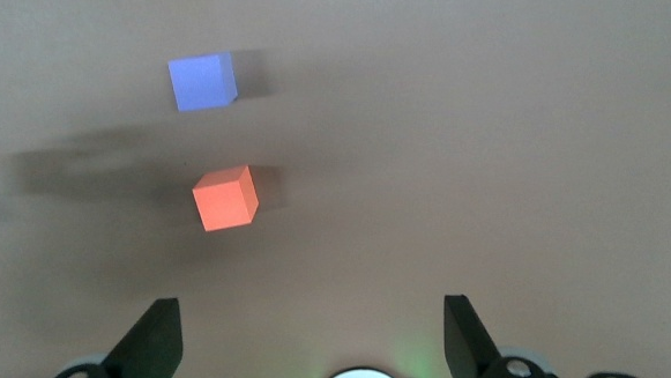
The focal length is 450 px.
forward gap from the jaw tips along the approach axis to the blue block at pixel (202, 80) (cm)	37
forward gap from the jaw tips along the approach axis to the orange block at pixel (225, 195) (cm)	40
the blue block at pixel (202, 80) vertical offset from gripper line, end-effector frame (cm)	up: 9
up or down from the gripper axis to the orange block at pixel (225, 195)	down
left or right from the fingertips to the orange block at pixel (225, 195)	left
